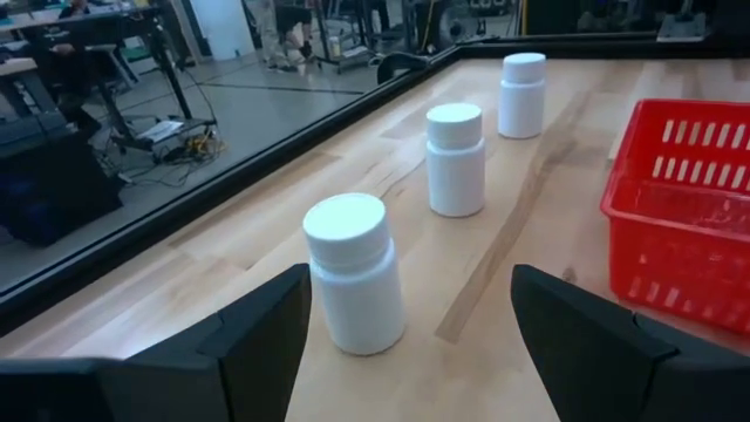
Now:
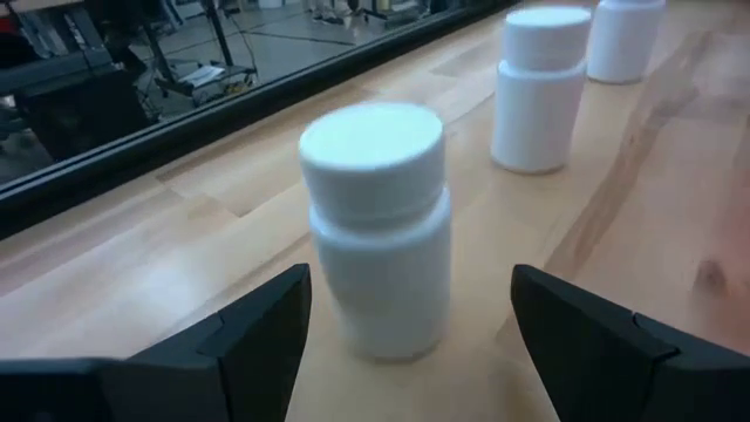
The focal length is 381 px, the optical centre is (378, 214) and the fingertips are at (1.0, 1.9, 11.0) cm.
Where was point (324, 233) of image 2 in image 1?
[321, 276]
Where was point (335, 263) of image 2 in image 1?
[329, 293]
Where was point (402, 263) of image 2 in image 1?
[369, 290]
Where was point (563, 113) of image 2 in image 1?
[473, 175]
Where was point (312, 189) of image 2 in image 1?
[312, 250]
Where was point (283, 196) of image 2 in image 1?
[277, 251]
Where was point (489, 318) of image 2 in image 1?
[431, 321]
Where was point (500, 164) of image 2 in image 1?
[437, 212]
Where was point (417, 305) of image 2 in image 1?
[381, 315]
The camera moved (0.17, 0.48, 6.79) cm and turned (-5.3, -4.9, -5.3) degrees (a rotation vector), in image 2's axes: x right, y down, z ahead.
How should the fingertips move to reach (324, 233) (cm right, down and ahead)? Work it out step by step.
In image 1: (321, 276)
Lens distortion: small
Without the rotation = (321, 276) rotated by (5.3, 4.9, 5.3) degrees = (351, 236)
Disparity in x = 351 - 324 = 27 px
Pixels from centre = 351 - 378 = -27 px
Depth = (focal length * move right - pixels from centre * move ahead) / disparity = (381 * 0.17 - (-27) * 6.79) / 27 = (64.77 - (-183.33)) / 27 = 248.1 / 27 = 9.2 cm
Right of the camera = (x - centre x) * depth / focal length = (324 - 378) * 9.2 / 381 = -1.3 cm
Down from the camera = (y - centre y) * depth / focal length = (233 - 214) * 9.2 / 381 = 0.5 cm
From the fingertips = (right, down, depth) - fingertips = (-1.3, 0.5, 9.2) - (1.0, 1.9, 11.0) = (-2.3, -1.4, -1.8) cm
Between the fingers? no
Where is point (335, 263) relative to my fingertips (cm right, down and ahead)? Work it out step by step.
In image 1: (329, 293)
Lens distortion: small
Without the rotation = (329, 293) rotated by (5.3, 4.9, 5.3) degrees = (357, 253)
Disparity in x = 357 - 335 = 22 px
Pixels from centre = 357 - 378 = -21 px
Depth = (focal length * move right - pixels from centre * move ahead) / disparity = (381 * 0.17 - (-21) * 6.79) / 22 = (64.77 - (-142.59)) / 22 = 207.36 / 22 = 9.4 cm
Right of the camera = (x - centre x) * depth / focal length = (335 - 378) * 9.4 / 381 = -1.1 cm
Down from the camera = (y - centre y) * depth / focal length = (263 - 214) * 9.4 / 381 = 1.2 cm
From the fingertips = (right, down, depth) - fingertips = (-1.1, 1.2, 9.4) - (1.0, 1.9, 11.0) = (-2.1, -0.7, -1.6) cm
Between the fingers? maybe
